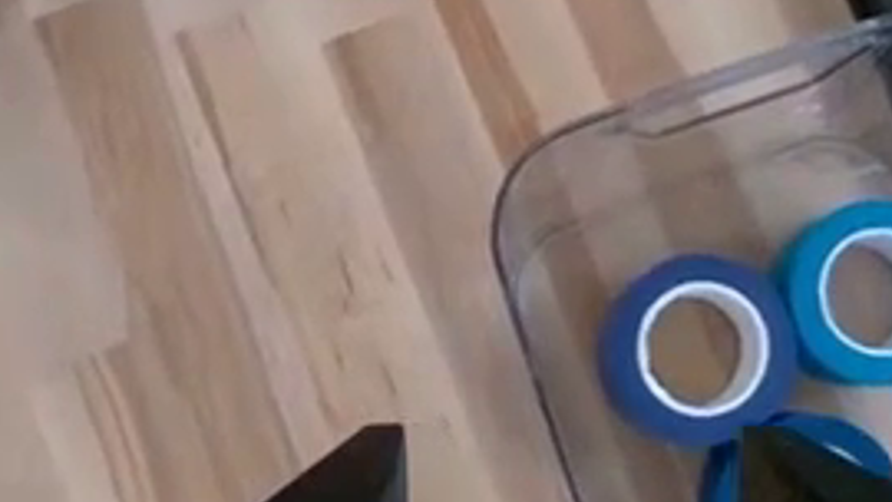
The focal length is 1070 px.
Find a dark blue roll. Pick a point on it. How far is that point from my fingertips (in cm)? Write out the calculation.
Where the fingertips would meet: pixel (587, 463), depth ~ 10.9 cm
Dark blue roll: pixel (698, 279), depth ~ 34.7 cm
Forward = object depth - fingertip depth = 34.7 - 10.9 = 23.8 cm
Right of the fingertips ~ 5.9 cm
Down from the fingertips ~ -1.9 cm
Straight-line distance = sqrt(forward**2 + right**2 + down**2) = sqrt(23.8**2 + 5.9**2 + (-1.9)**2) = 24.6 cm
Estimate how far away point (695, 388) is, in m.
0.36
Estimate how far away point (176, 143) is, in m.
0.37
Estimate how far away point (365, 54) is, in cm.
37.8
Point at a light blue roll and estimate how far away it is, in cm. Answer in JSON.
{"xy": [887, 229], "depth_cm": 35.3}
